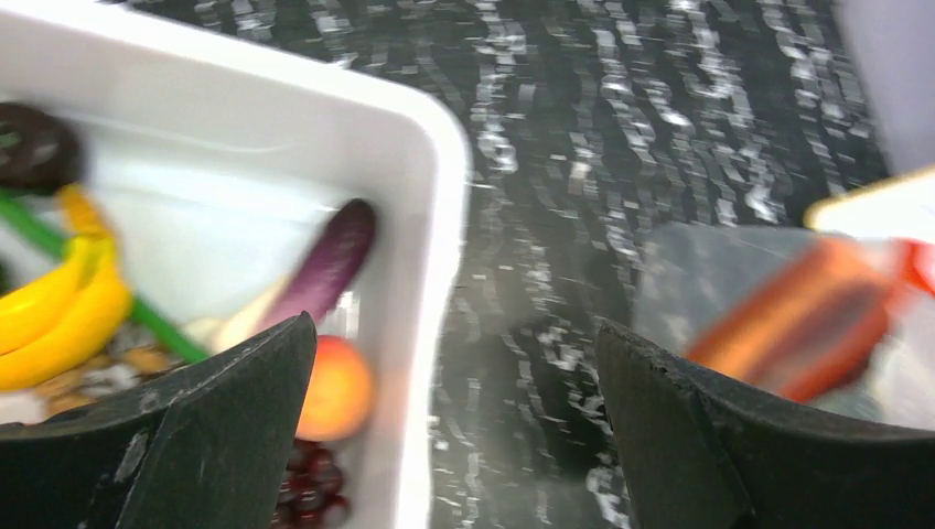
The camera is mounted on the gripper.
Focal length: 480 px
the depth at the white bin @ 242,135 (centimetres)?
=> 32.7 cm
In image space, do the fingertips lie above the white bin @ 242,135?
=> no
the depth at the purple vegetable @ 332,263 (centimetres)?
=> 34.9 cm
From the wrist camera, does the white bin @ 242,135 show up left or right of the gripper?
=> left
